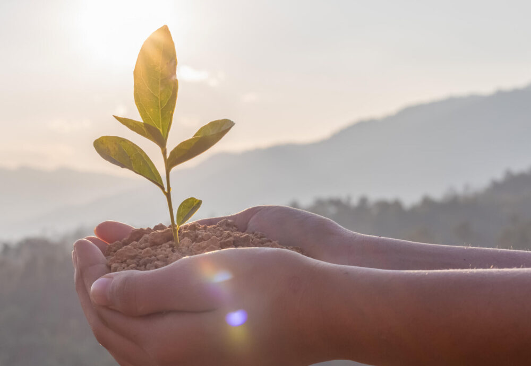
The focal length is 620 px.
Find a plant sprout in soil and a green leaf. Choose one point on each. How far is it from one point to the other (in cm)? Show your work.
Plant sprout in soil: pixel (159, 124), depth ≈ 40.4 cm
Green leaf: pixel (156, 80), depth ≈ 38.9 cm
Offset in the image plane ≈ 2.6 cm
Depth offset = 40.4 - 38.9 = 1.5 cm
Straight-line distance = sqrt(offset in the image plane^2 + depth offset^2) = sqrt(2.6^2 + 1.5^2) = 3.0 cm
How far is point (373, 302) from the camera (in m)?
0.327
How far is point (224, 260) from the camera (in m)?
0.340
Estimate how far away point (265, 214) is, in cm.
48.1
